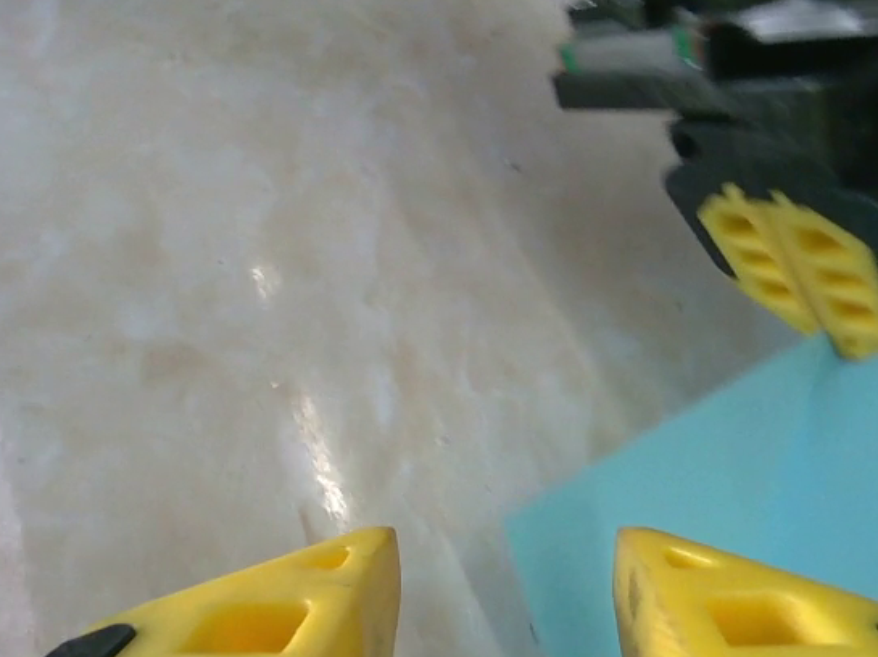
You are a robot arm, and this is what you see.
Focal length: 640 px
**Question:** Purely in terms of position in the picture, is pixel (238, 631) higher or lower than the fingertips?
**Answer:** Lower

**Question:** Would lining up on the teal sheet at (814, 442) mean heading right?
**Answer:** Yes

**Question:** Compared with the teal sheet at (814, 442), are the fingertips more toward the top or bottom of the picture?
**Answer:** Bottom

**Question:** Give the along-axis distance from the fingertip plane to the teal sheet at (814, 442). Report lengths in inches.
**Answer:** 2.5 inches

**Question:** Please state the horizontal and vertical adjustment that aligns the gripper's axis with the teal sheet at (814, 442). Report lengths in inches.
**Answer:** Right 3.1 inches / down 1.0 inches

